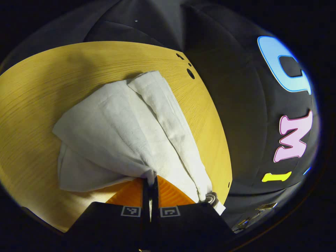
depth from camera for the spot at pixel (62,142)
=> About 7.0 cm
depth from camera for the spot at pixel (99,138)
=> About 9.7 cm
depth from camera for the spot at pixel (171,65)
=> About 27.2 cm
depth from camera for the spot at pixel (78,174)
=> About 7.1 cm
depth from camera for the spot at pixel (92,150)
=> About 8.9 cm
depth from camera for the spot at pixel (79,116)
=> About 8.6 cm
